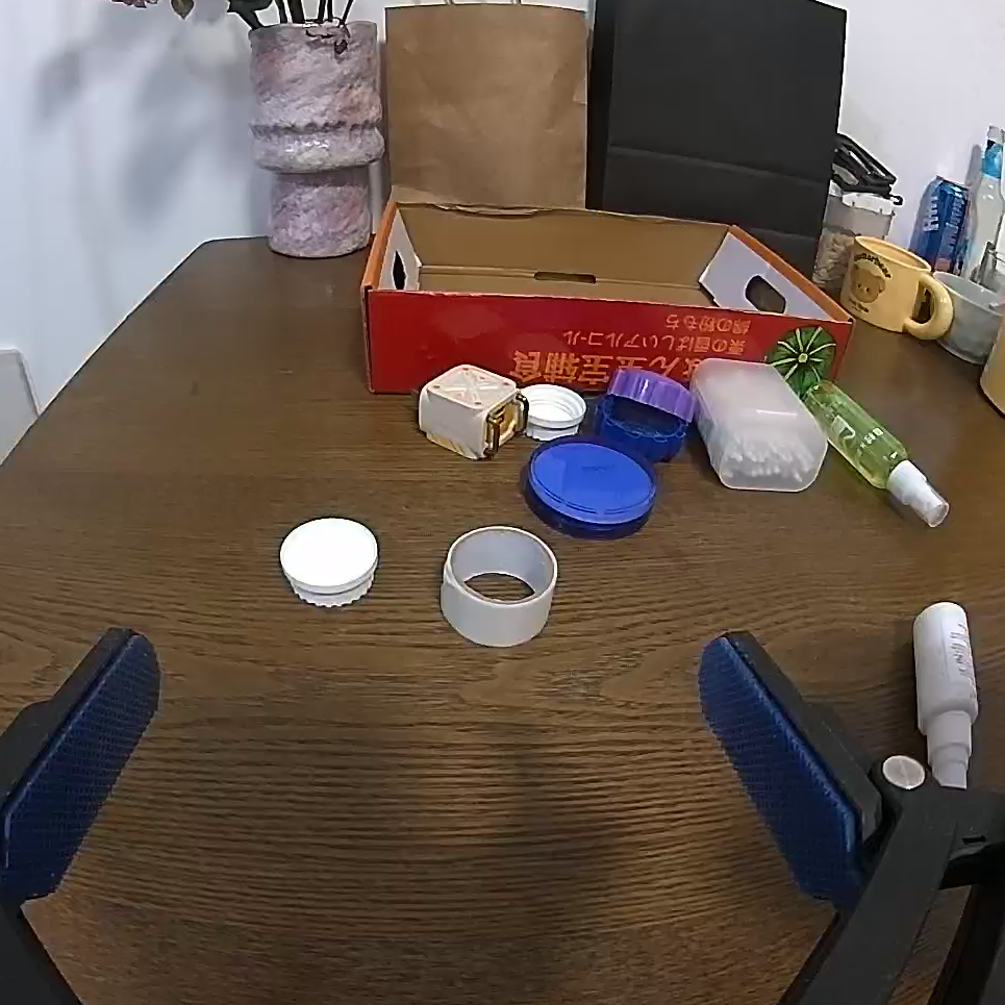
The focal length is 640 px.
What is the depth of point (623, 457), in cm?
32.3
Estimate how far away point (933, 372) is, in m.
0.461
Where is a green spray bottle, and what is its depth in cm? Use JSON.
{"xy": [875, 453], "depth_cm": 31.2}
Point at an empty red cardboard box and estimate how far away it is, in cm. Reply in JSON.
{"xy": [536, 338], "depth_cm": 36.9}
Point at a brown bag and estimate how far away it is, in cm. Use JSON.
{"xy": [484, 99], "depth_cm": 56.1}
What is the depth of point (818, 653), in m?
0.229
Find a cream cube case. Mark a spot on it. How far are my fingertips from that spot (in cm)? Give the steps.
Where the fingertips would meet: pixel (424, 613), depth ≈ 13.1 cm
Cream cube case: pixel (471, 411), depth ≈ 32.8 cm
Ahead = object depth − fingertip depth = 32.8 − 13.1 = 19.7 cm
Right of the fingertips ≈ 2.3 cm
Down from the fingertips ≈ -5.3 cm
Total distance = √(ahead² + right² + down²) = √(19.7² + 2.3² + (-5.3)²) = 20.5 cm
